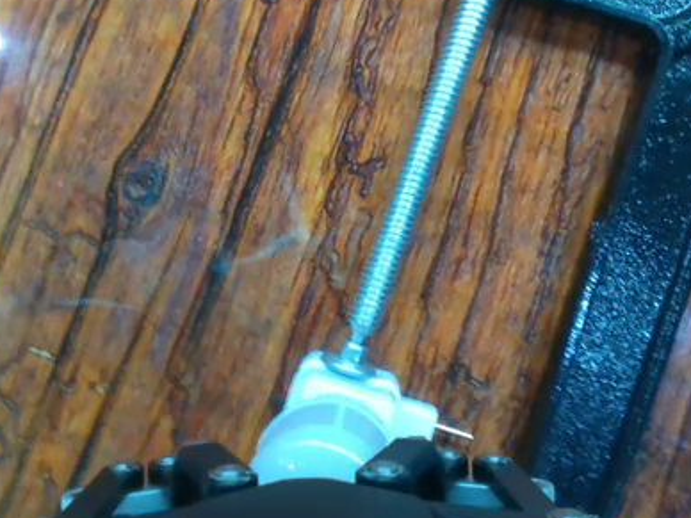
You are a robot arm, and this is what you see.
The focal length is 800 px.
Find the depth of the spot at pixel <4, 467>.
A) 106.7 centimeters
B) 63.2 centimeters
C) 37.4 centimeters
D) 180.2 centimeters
C) 37.4 centimeters

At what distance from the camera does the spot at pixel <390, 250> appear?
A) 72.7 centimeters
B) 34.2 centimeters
B) 34.2 centimeters

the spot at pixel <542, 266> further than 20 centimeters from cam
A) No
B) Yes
B) Yes

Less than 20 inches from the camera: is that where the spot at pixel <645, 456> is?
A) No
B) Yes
B) Yes

